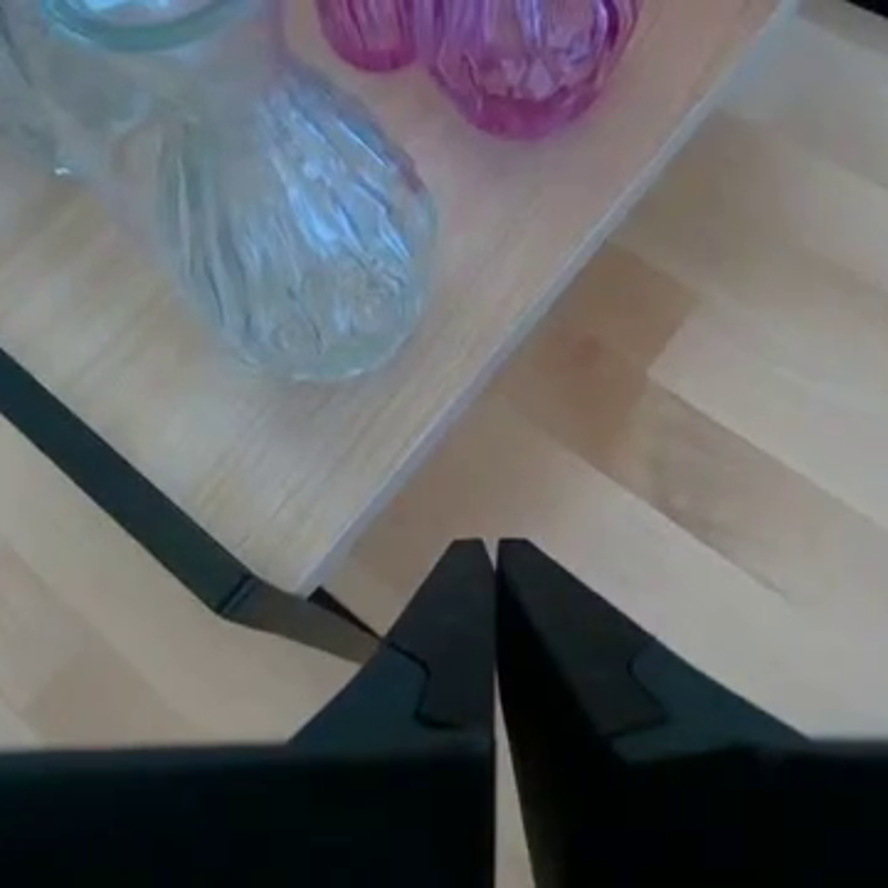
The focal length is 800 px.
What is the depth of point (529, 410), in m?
0.357
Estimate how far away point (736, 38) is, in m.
0.229
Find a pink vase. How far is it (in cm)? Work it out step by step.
Location: (519, 53)
Endpoints: (430, 69), (612, 69)
Size in the image = 612 - 430 = 182 px
True size ≈ 4.7 cm
Depth = focal length × true size / size in the image = 800 × 4.7 / 182 = 20.7 cm
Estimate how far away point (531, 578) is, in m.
0.090
